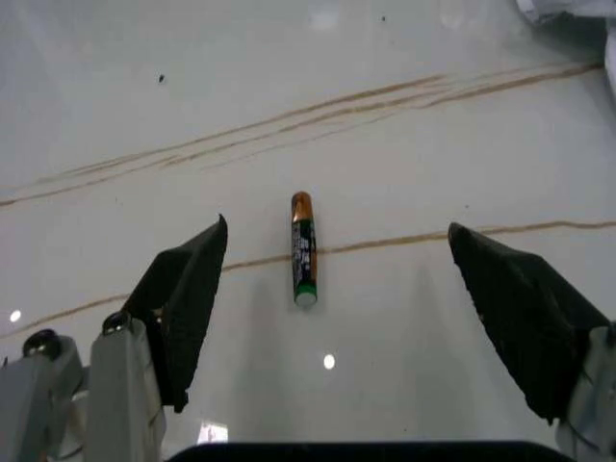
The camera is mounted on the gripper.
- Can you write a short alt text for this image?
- A gripper's open jaws positioned around a battery on a shiny, marble-patterned surface.
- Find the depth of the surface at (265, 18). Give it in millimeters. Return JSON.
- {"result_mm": 260}
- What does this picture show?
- A small cylindrical battery lies on a glossy white surface with brown veins, between the two black fingers of a gripper.
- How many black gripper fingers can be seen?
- There are two black gripper fingers.
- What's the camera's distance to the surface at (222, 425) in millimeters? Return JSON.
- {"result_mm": 116}
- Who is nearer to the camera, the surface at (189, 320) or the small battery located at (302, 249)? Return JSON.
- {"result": "surface at (189, 320)"}
